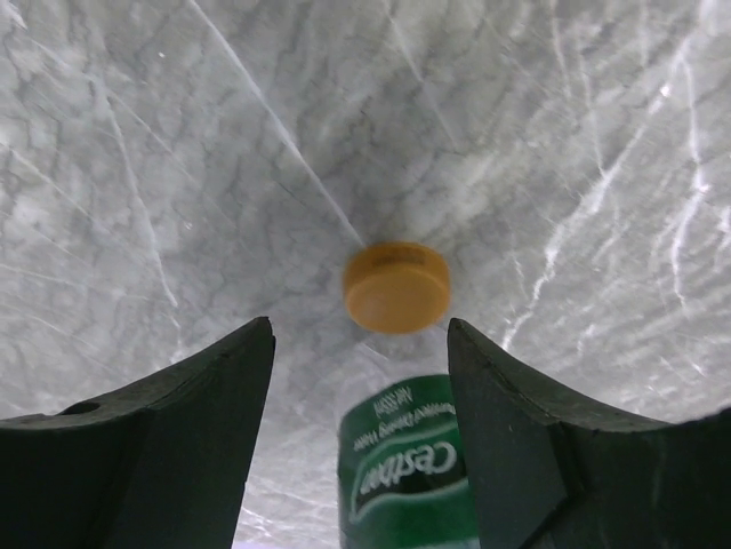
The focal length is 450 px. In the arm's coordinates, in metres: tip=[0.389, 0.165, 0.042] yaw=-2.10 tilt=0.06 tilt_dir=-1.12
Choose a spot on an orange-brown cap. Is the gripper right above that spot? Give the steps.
Orange-brown cap: pixel (396, 287)
Where the gripper would land: (358, 286)
Error right in the picture ≈ 0.014 m
Error up in the picture ≈ 0.000 m
Picture right, in the arm's axes = (cos(yaw), sin(yaw)) = (cos(-2.10), sin(-2.10)) = (-0.505, -0.863)
Picture up, in the arm's axes = (-sin(yaw), cos(yaw)) = (0.863, -0.505)
Move = error right × picture right + error up × picture up = 0.014 × (-0.505, -0.863) + 0.000 × (0.863, -0.505) = (-0.007, -0.012) m
Goal = tip + move = (0.389, 0.165) + (-0.007, -0.012) = (0.382, 0.153) m
Length of the move = √((-0.007)² + (-0.012)²) = 0.014 m
Lined up (within 0.02 m)? 0.014 < 0.02, so yes
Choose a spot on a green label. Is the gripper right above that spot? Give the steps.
Green label: pixel (406, 469)
Where the gripper would land: (358, 286)
Error right in the picture ≈ 0.014 m
Error up in the picture ≈ -0.026 m
Picture right, in the arm's axes = (cos(yaw), sin(yaw)) = (cos(-2.10), sin(-2.10)) = (-0.505, -0.863)
Picture up, in the arm's axes = (-sin(yaw), cos(yaw)) = (0.863, -0.505)
Move = error right × picture right + error up × picture up = 0.014 × (-0.505, -0.863) + (-0.026) × (0.863, -0.505) = (-0.030, 0.001) m
Goal = tip + move = (0.389, 0.165) + (-0.030, 0.001) = (0.359, 0.166) m
Length of the move = √((-0.030)² + 0.001²) = 0.030 m
Lined up (within 0.02 m)? 0.030 ≥ 0.02, so no
